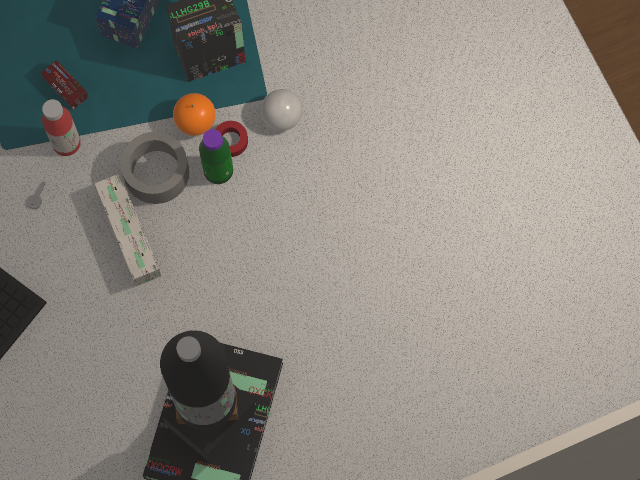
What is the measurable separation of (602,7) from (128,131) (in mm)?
1428

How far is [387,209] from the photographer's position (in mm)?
2646

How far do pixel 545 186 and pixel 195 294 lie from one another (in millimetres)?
583

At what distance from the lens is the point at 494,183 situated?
265.8 centimetres

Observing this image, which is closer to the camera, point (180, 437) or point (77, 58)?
point (180, 437)

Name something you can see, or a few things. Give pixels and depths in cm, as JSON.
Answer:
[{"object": "box", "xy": [127, 229], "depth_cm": 259.7}]

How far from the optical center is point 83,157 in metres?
2.677

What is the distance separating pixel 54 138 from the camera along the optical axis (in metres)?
2.605

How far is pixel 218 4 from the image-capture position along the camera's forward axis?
101.89 inches

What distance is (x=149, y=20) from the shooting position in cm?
274.0

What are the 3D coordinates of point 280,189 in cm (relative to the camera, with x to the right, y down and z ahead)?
(-6.3, -8.1, 265.7)

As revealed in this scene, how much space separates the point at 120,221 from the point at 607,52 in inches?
58.40

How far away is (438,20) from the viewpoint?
9.014 ft

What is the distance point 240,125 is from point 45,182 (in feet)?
1.068

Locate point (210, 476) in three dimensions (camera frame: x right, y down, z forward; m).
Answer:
(-0.164, 0.354, 2.488)

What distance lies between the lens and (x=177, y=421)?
243.0 centimetres
